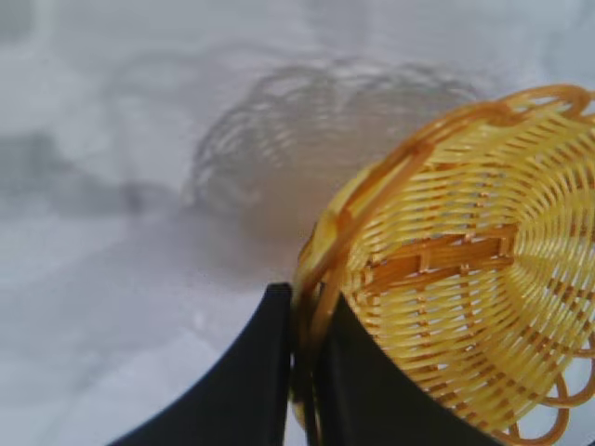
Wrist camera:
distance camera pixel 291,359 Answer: 8.5 cm
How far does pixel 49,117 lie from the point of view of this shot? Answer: 12.9 cm
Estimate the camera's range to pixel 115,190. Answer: 14.3 cm
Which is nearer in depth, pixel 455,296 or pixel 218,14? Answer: pixel 218,14
